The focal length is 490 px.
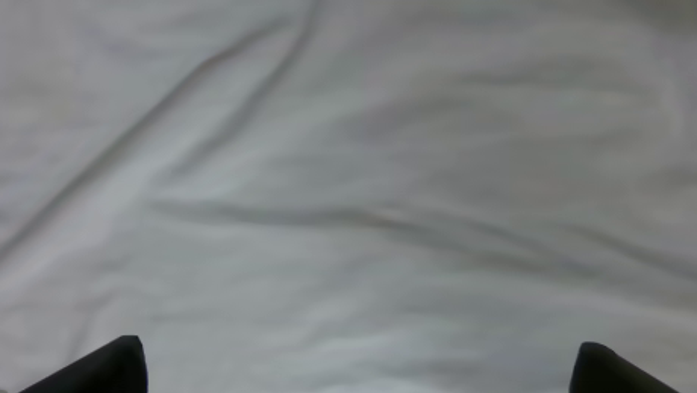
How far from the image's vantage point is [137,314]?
29.0 cm

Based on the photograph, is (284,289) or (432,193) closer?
(432,193)

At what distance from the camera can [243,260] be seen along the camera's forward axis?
25.4cm

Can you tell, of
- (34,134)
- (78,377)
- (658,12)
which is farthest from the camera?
(34,134)

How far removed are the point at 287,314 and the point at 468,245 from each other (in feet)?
0.336

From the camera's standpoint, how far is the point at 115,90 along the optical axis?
249 millimetres

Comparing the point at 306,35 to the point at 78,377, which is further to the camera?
the point at 306,35

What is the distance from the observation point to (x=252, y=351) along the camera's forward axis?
0.887 feet

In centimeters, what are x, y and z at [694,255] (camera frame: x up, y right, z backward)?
(-2.3, 13.3, -18.5)

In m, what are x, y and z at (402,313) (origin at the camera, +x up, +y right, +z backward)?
(-0.056, 0.026, -0.234)

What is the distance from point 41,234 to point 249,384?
153 millimetres

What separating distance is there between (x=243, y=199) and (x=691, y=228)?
19.2 cm

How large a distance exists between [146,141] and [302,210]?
3.54 inches

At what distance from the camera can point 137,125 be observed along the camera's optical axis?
0.251m

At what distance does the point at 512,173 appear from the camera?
0.650 feet

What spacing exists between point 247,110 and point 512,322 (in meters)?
0.154

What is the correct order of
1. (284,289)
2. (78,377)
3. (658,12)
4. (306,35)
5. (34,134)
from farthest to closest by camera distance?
1. (34,134)
2. (284,289)
3. (306,35)
4. (658,12)
5. (78,377)

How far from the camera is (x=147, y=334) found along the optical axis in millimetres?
292

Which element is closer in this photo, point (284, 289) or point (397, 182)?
point (397, 182)

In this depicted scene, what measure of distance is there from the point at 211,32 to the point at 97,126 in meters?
0.087

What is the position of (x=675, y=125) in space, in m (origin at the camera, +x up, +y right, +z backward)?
(0.026, 0.118, -0.174)

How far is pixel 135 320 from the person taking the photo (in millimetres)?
292

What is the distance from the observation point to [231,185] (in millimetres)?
243
